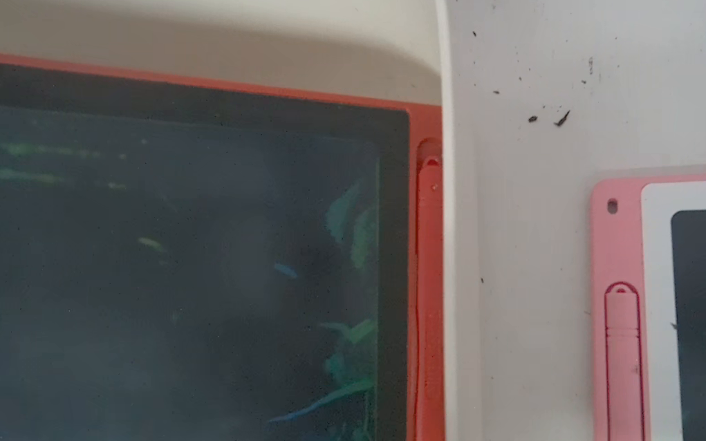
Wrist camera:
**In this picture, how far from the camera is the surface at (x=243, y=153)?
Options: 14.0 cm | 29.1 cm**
14.0 cm

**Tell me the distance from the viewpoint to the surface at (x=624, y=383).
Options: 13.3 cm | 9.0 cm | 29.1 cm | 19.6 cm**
13.3 cm

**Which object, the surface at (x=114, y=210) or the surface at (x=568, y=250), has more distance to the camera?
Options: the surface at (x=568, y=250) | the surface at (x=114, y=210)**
the surface at (x=568, y=250)

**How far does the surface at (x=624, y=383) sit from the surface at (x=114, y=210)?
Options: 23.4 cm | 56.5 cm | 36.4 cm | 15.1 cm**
15.1 cm

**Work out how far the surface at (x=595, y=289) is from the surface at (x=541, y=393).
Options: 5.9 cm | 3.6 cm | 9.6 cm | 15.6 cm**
3.6 cm

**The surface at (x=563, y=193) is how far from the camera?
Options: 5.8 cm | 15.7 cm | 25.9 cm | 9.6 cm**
15.7 cm

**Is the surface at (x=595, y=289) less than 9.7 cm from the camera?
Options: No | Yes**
No

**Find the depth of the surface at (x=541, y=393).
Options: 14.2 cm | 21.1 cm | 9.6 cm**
14.2 cm

